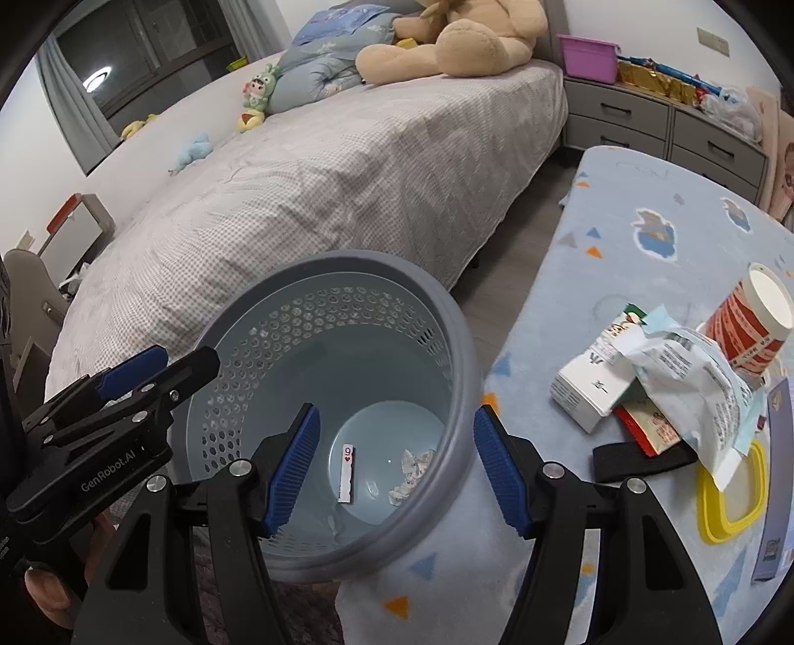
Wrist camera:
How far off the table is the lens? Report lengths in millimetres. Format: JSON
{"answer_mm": 177}
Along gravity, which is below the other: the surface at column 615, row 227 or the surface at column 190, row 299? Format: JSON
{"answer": "surface at column 615, row 227"}
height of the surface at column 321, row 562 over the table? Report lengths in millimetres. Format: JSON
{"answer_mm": 28}
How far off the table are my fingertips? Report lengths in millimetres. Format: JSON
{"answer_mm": 56}
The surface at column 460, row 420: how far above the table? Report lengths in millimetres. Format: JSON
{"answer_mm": 28}
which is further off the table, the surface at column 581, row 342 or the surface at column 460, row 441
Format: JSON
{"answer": "surface at column 460, row 441"}
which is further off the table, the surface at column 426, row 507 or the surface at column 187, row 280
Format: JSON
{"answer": "surface at column 187, row 280"}
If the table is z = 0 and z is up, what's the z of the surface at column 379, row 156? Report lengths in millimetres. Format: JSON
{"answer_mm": 22}
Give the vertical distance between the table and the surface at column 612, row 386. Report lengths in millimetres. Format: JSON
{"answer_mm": 29}
